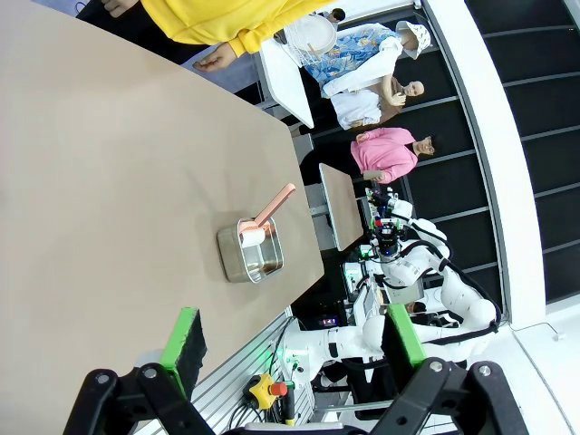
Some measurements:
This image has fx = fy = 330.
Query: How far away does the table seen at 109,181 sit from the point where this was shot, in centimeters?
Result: Approx. 40.3 cm
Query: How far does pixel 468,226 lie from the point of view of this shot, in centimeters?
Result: Approx. 340.8 cm
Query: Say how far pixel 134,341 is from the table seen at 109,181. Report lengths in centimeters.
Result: Approx. 21.7 cm
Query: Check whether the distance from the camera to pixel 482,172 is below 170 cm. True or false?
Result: False
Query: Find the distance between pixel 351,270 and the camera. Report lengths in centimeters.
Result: Approx. 215.8 cm
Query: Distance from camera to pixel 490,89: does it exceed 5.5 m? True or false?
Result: False
